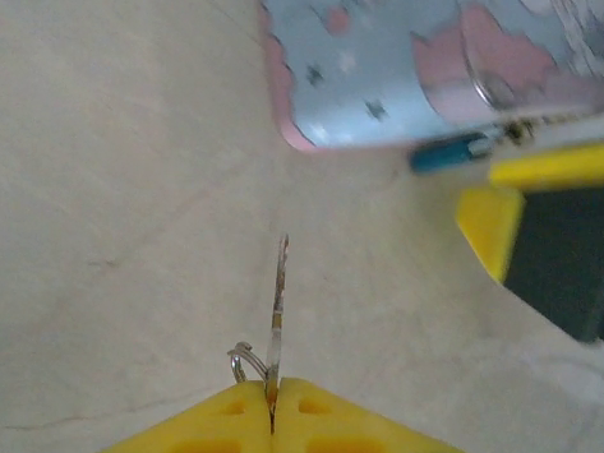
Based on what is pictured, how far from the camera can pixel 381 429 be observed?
0.242 feet

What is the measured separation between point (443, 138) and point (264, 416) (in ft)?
0.575

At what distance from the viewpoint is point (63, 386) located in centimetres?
12.2

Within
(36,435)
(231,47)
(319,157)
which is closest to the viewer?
(36,435)

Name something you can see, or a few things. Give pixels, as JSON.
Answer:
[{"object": "little split ring", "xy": [241, 355]}, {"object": "key", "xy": [280, 296]}]

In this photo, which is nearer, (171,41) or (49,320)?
(49,320)

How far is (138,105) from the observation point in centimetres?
14.0

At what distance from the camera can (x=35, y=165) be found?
0.395 ft

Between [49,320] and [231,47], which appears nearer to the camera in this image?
[49,320]

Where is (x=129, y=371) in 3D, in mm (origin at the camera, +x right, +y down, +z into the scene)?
(-47, 40, 134)

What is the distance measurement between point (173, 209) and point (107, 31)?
5.3 cm

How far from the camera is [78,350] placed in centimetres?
12.5

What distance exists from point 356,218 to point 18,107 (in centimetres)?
12.3

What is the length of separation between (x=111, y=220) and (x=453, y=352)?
0.169 m

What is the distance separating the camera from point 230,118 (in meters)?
0.160

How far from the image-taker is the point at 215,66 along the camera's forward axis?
0.517ft

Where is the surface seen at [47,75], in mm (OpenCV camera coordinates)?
(-65, -39, 124)

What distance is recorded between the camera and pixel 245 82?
0.542 feet
